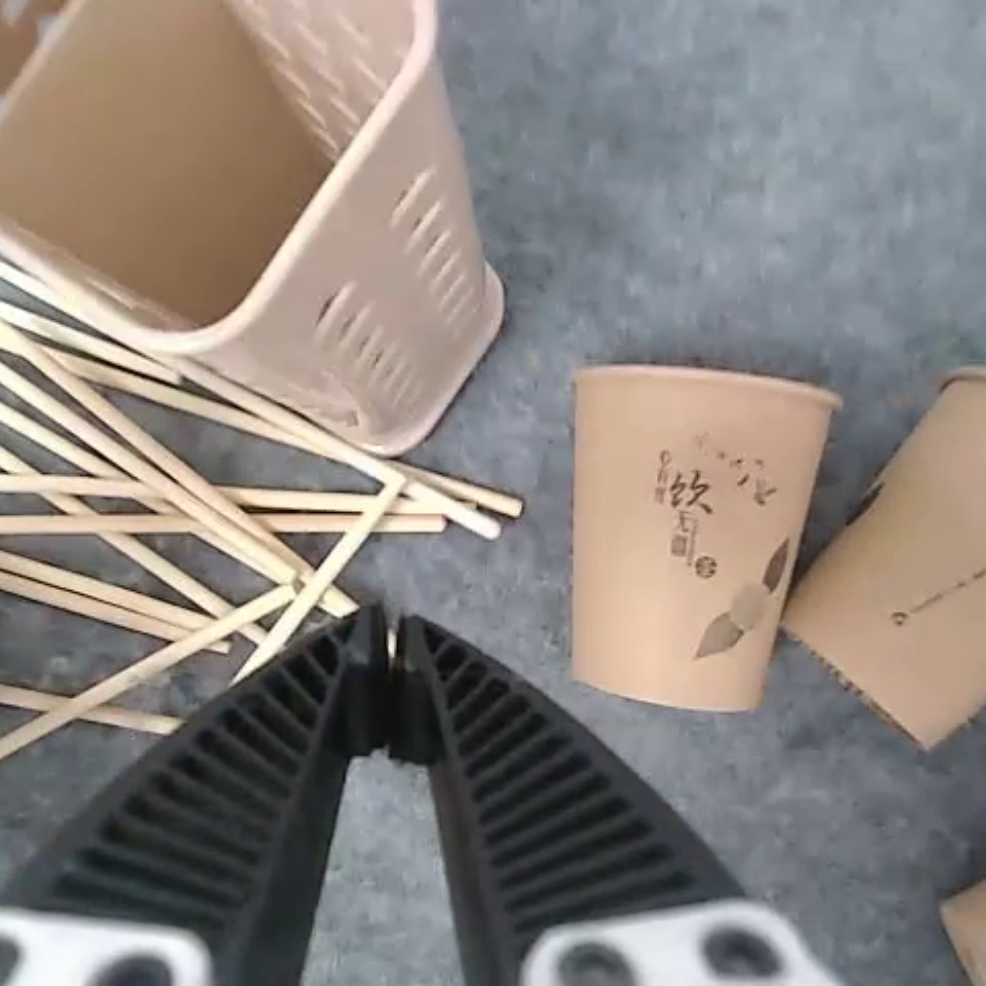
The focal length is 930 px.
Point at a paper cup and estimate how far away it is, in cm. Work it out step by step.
Position in the image: (695, 461)
Endpoints: (666, 702), (711, 373)
Apparent size = sqrt((711 - 666)**2 + (702 - 373)**2) = 332 px
Actual size ~ 8.6 cm
Distance from the camera = focal length * actual size / apparent size = 930 * 8.6 / 332 = 24.1 cm
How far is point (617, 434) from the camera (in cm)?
24.7
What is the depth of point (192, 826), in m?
0.090
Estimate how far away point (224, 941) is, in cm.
7.8
